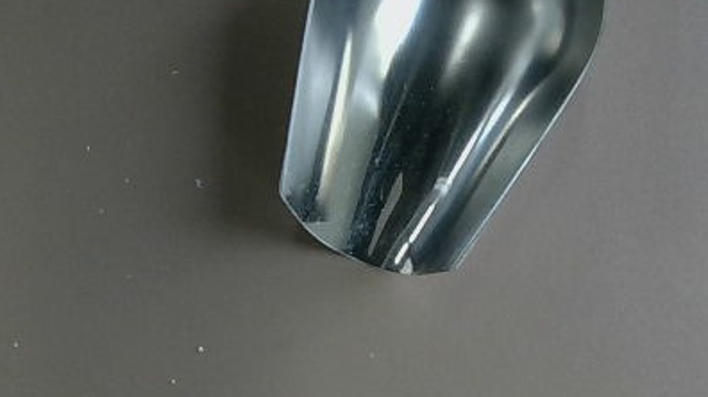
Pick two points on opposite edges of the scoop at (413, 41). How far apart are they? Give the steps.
Physical size ≈ 9.7 cm
Edge pixels: (304, 24), (583, 70)
Size in the image = sqrt((583 - 304)^2 + (70 - 24)^2) = 283 px
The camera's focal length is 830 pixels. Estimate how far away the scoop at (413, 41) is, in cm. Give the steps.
Distance from the camera = focal length * physical size / size in the image = 830 * 9.7 / 283 = 28.4 cm
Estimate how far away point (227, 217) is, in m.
0.319
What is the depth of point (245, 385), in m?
0.320
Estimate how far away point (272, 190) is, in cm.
31.9
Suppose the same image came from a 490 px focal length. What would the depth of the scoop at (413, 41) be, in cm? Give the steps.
Distance from the camera = focal length * physical size / size in the image = 490 * 9.7 / 283 = 16.8 cm
